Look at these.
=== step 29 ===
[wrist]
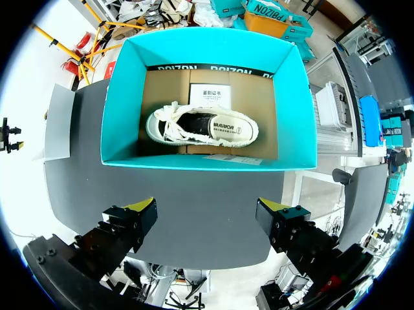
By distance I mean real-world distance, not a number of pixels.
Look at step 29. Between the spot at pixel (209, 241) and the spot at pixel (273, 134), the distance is 366 millimeters.
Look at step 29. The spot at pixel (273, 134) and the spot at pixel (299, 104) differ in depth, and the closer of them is the spot at pixel (299, 104).
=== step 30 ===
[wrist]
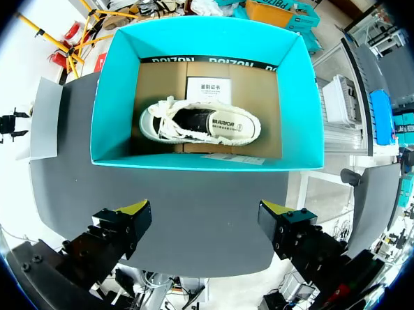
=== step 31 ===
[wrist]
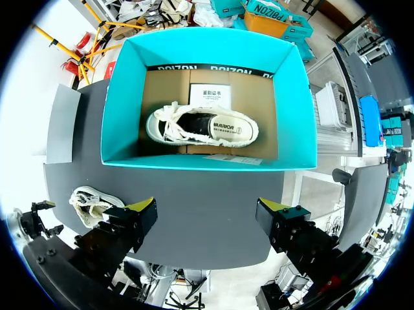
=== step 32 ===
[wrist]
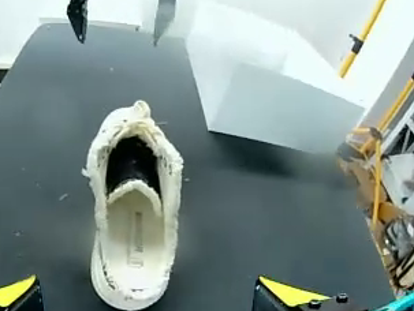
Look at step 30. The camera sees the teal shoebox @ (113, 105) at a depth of 245 millimeters.
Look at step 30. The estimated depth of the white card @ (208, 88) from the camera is 344 millimeters.
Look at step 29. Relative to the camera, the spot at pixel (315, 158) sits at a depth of 198 millimeters.
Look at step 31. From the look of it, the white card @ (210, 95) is 347 millimeters from the camera.
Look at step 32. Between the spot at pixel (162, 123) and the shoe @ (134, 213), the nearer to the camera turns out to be the shoe @ (134, 213).
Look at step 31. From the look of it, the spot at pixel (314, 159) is 200 millimeters from the camera.
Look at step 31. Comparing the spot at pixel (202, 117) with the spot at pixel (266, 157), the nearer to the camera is the spot at pixel (202, 117).
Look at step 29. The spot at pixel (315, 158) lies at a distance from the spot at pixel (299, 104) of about 127 millimeters.
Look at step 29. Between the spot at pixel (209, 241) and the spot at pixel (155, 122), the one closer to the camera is the spot at pixel (155, 122).
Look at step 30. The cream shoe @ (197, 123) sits 268 millimeters from the camera.
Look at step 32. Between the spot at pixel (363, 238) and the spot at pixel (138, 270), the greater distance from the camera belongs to the spot at pixel (363, 238).
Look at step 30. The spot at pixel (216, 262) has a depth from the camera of 361 millimeters.
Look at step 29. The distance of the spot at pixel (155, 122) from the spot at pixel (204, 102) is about 141 millimeters.
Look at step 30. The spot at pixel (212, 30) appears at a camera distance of 223 millimeters.
